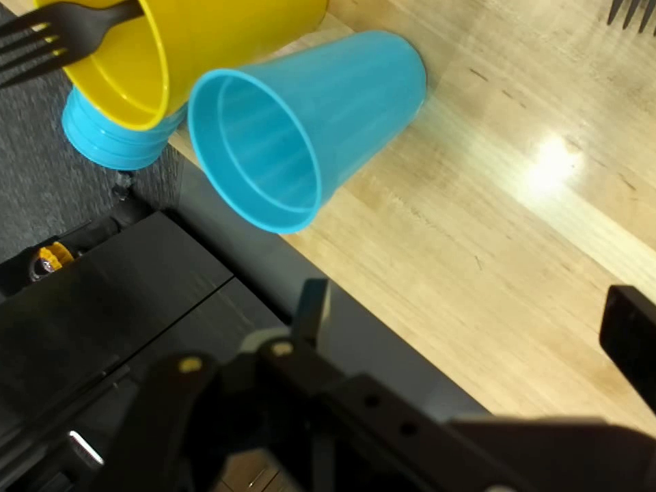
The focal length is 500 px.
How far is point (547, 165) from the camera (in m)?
0.270
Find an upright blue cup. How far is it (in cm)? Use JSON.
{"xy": [355, 102], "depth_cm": 21.8}
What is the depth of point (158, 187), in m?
2.527
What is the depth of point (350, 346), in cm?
213.7
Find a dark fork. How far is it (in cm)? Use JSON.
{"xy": [67, 38], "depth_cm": 23.5}
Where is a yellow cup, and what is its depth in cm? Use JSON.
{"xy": [240, 34], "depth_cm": 23.6}
